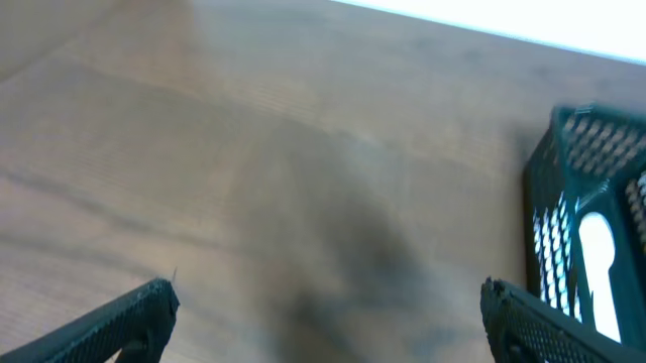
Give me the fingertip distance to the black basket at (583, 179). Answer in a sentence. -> That's about 42.0 cm.
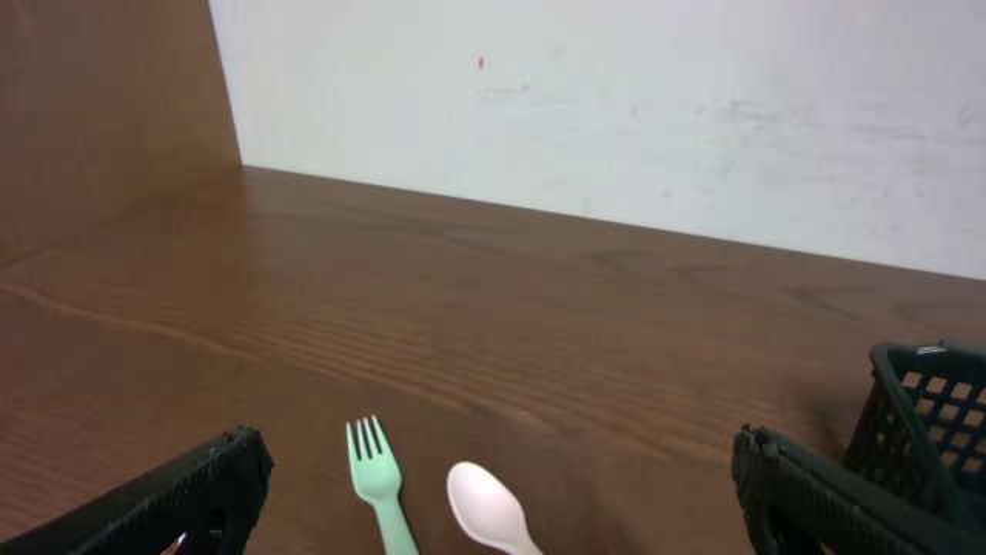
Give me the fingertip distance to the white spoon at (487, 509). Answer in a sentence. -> That's about 19.4 cm.
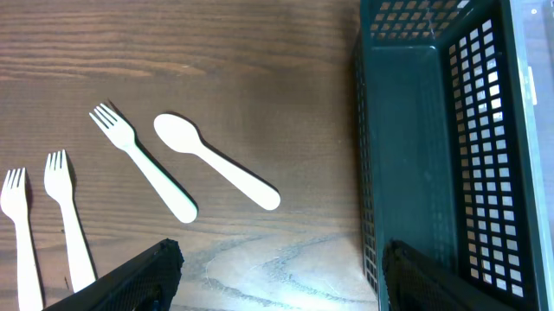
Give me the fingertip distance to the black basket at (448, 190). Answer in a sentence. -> That's about 27.9 cm.
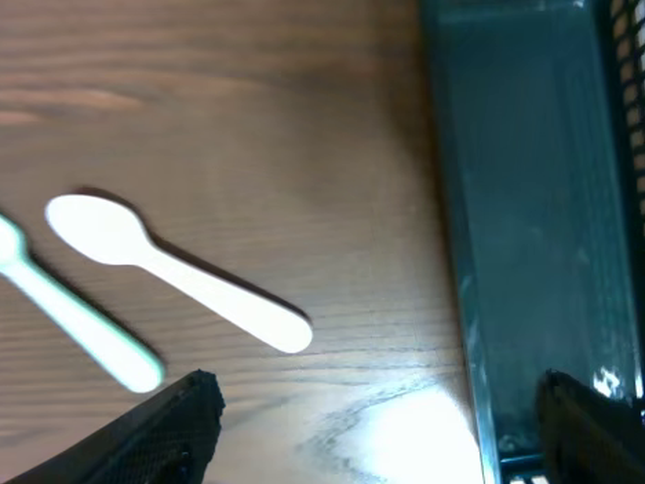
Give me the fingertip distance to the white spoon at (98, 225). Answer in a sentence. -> That's about 23.0 cm.
